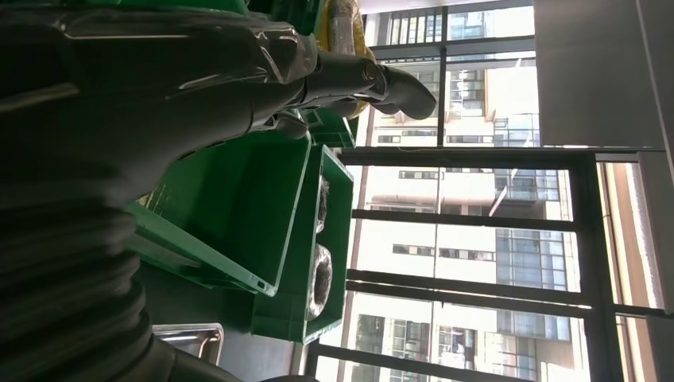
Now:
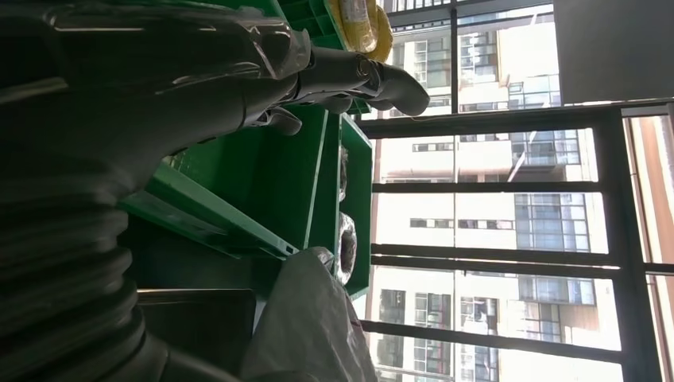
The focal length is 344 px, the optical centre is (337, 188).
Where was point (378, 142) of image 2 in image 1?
[365, 169]
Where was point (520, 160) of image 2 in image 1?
[503, 193]
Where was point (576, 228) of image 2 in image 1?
[554, 263]
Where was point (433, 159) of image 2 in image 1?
[419, 187]
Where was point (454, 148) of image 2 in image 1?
[438, 177]
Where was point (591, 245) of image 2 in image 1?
[568, 281]
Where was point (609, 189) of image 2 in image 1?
[583, 229]
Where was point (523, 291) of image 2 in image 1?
[501, 324]
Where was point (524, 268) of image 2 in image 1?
[502, 303]
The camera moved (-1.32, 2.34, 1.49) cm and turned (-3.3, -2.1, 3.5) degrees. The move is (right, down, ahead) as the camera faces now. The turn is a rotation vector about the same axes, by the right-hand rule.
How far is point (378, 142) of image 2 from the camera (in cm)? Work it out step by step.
Same point in image 1: (365, 169)
Lens distortion: small
Without the rotation = (365, 169) rotated by (3.3, 2.1, -3.5) degrees = (376, 147)
Disparity in y = 147 − 142 = 5 px, too small to triangulate
Estimated depth ≈ 191.8 cm
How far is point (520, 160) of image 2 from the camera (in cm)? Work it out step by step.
Same point in image 1: (503, 193)
Lens distortion: small
Without the rotation = (503, 193) rotated by (3.3, 2.1, -3.5) degrees = (519, 162)
Disparity in y = 162 − 160 = 2 px, too small to triangulate
Estimated depth ≈ 161.2 cm
